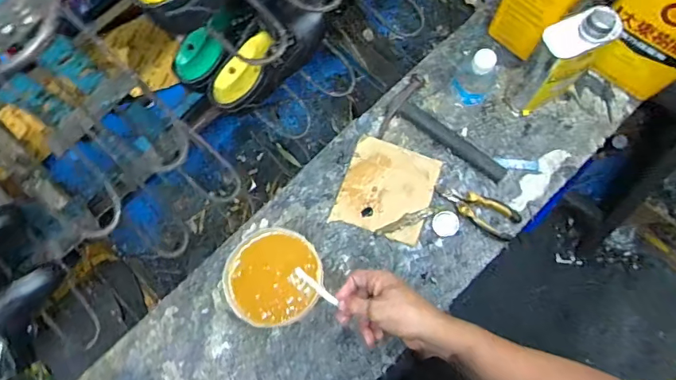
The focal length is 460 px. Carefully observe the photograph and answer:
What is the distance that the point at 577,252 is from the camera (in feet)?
4.530

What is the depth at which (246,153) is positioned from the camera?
1.487 m

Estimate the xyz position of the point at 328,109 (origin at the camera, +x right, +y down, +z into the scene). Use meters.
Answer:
(-0.032, -0.263, 1.490)

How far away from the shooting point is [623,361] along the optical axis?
1412mm

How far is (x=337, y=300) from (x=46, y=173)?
1.021 metres

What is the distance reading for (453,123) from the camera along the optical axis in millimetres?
794

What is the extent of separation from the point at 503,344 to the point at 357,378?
295mm

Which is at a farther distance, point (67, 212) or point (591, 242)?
point (591, 242)

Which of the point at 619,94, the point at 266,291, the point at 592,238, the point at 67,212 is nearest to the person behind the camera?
the point at 266,291

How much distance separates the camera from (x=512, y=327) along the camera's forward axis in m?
1.499

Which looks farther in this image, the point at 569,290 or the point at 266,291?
the point at 569,290

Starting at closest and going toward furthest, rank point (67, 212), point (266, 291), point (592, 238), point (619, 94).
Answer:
point (266, 291) → point (619, 94) → point (67, 212) → point (592, 238)

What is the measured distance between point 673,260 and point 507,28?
94.2 centimetres

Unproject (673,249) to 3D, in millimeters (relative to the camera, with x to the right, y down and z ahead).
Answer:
(920, 163, 1254)

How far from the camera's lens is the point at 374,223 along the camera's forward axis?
30.44 inches

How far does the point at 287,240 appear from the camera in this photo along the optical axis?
72.4cm

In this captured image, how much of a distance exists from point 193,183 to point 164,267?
0.280m

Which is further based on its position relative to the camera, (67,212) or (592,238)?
(592,238)

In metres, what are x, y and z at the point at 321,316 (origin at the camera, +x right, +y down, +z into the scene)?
(-0.027, 0.205, 0.744)

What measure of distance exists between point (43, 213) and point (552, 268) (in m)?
1.412

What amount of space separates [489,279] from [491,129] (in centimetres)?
78.1

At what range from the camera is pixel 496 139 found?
2.644ft

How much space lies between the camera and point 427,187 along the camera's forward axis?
778 millimetres
